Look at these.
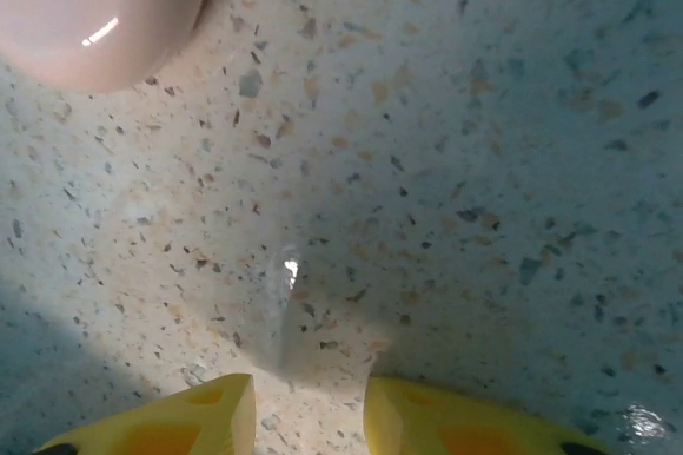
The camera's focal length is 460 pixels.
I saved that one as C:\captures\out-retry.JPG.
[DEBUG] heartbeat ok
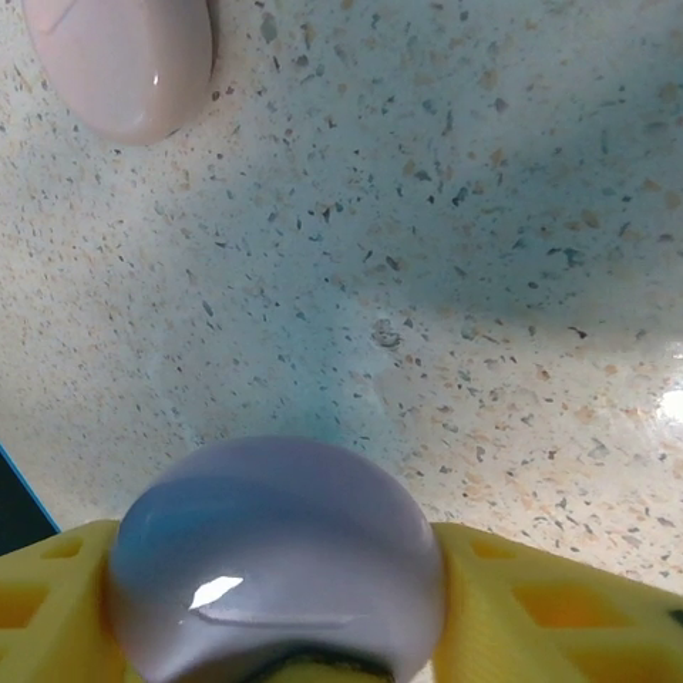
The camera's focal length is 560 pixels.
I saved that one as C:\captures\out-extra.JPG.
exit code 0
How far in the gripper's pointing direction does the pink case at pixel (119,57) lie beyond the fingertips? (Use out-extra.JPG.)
Approx. 61 mm.
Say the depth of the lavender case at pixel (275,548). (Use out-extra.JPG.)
Approx. 68 mm.
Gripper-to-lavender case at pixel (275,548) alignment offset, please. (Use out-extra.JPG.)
Left 1 mm, up 20 mm.
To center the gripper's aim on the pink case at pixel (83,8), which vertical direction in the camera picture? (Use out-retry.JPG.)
Up.
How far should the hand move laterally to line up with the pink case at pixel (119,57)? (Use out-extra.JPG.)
Left 33 mm.
